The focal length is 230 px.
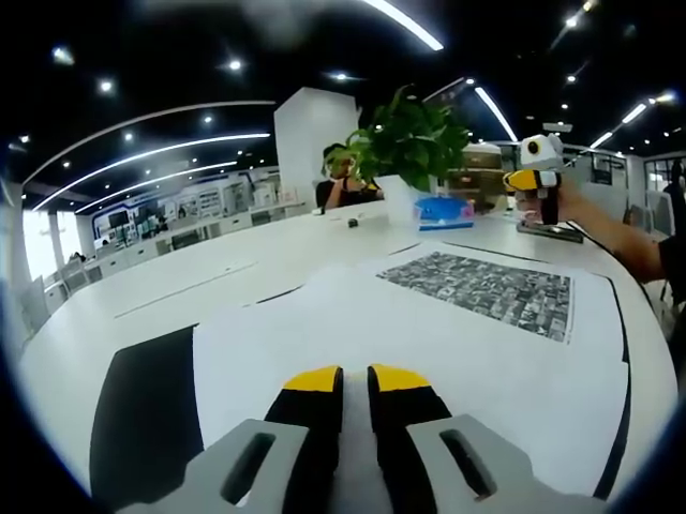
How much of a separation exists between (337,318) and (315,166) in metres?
3.179

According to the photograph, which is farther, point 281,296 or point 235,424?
point 281,296

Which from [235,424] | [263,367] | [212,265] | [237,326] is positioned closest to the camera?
[235,424]

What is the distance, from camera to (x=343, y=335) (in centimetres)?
16.0

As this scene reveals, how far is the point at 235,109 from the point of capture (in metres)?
3.013

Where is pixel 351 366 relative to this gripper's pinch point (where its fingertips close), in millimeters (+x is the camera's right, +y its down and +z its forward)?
(2, 15, 4)

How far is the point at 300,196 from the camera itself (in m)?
3.226

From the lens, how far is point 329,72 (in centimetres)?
262.1

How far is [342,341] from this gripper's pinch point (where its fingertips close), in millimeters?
31

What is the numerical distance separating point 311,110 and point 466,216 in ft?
10.754

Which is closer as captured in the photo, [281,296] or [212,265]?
[281,296]

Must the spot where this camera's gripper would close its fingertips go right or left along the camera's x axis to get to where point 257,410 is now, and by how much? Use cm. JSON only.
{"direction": "left", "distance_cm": 5.0}

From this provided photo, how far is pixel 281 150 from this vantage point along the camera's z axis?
341.1 centimetres

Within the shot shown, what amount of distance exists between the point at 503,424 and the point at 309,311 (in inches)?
6.91

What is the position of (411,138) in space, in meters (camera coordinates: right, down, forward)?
(0.125, -0.258, 0.420)

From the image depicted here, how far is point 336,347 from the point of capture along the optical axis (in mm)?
148

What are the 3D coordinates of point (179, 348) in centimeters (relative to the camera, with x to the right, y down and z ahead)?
(-15.6, 8.0, 14.9)

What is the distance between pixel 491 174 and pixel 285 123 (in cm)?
356.7

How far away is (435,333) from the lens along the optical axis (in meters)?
0.144

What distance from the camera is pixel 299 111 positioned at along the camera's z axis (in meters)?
2.831

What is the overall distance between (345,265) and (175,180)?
18.974 ft

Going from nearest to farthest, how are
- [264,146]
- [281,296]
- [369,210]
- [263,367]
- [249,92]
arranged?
[263,367] → [281,296] → [369,210] → [249,92] → [264,146]

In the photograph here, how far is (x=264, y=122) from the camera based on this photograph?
3.796 m

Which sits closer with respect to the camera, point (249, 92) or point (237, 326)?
point (237, 326)

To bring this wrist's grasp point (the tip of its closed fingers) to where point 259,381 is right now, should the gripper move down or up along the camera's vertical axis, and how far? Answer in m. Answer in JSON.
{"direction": "down", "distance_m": 0.026}

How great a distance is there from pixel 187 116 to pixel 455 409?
182.73 inches

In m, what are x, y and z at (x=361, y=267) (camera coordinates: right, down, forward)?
(0.012, 0.009, 0.290)
